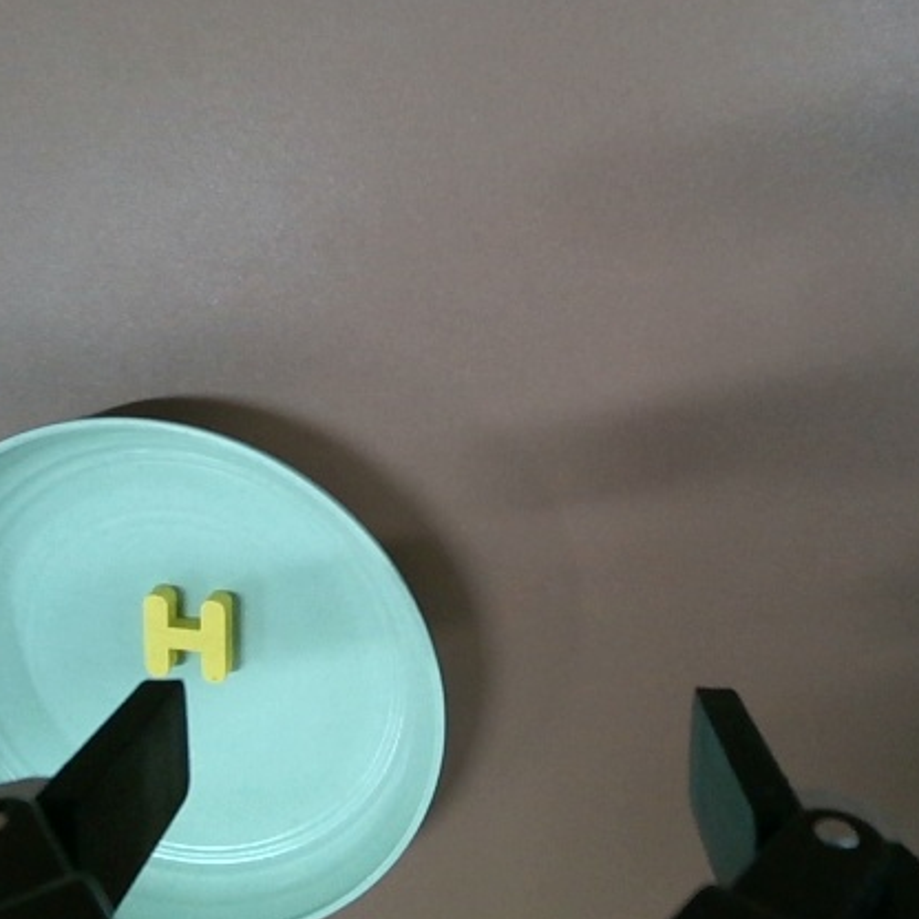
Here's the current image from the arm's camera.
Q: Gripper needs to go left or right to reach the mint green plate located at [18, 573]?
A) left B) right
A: A)
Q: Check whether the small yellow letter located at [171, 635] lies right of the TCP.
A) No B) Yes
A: A)
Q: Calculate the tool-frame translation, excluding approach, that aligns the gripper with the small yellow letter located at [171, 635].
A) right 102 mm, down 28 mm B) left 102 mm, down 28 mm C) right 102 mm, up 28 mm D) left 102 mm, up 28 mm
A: B)
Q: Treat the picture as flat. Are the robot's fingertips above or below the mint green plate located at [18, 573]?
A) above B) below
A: B)
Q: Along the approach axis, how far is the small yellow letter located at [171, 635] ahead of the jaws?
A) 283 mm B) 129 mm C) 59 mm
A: B)
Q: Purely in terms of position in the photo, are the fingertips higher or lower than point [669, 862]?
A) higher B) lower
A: A)
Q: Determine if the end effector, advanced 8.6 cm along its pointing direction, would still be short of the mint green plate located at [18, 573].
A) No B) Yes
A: B)
